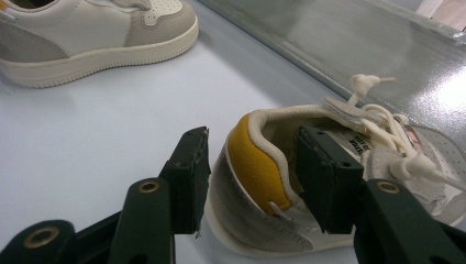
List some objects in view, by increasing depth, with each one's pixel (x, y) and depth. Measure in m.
white sneaker: [255, 207], 0.092 m
white sneaker: [44, 43], 0.158 m
gray metal tray: [332, 41], 0.277 m

